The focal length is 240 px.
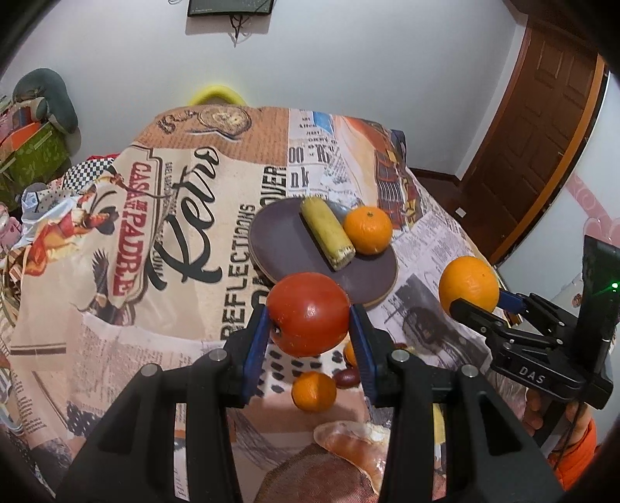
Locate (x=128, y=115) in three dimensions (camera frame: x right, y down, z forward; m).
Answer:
(-0.989, -0.726, 0.853)

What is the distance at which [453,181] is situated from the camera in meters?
1.96

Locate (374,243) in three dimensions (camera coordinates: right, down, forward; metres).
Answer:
(0.081, -0.007, 0.294)

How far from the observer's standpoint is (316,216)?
0.31 m

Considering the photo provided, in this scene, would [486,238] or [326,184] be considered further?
[486,238]

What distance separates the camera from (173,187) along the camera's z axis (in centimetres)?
31.7

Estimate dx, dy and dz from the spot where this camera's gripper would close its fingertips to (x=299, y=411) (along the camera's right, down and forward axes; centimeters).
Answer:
(-0.9, 10.6, 4.1)

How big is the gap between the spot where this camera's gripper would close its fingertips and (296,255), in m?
0.16

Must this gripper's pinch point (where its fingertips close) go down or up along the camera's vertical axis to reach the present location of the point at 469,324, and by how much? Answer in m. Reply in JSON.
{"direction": "down", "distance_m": 0.023}

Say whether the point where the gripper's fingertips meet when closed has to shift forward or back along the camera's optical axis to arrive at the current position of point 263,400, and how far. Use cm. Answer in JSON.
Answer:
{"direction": "forward", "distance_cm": 4.2}

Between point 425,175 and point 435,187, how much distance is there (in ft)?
0.48

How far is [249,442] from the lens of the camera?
14.1cm

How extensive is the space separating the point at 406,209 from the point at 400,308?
21.7cm

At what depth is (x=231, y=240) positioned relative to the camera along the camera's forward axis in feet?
0.93

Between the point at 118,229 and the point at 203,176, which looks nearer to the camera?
the point at 118,229

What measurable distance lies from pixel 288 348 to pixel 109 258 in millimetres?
250

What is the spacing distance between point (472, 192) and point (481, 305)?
2167 mm

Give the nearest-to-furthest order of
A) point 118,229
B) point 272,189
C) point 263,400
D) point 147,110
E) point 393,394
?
point 393,394 < point 263,400 < point 118,229 < point 272,189 < point 147,110

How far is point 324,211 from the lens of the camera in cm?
31.0

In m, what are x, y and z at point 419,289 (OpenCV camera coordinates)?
(0.147, 0.054, 0.297)

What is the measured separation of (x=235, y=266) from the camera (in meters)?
0.26

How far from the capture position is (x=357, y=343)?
93 millimetres

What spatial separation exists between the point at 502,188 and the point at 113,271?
2.27 meters

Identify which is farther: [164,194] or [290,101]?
[290,101]

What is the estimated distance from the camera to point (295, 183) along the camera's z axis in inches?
16.08

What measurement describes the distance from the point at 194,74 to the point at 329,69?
716 mm

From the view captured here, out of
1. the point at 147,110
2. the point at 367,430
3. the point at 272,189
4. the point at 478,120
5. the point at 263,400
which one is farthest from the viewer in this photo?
the point at 478,120
